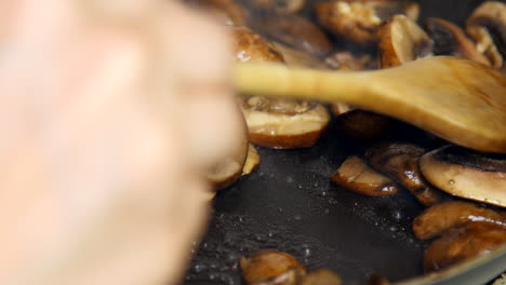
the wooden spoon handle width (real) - 14 millimetres
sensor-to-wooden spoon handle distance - 418 millimetres
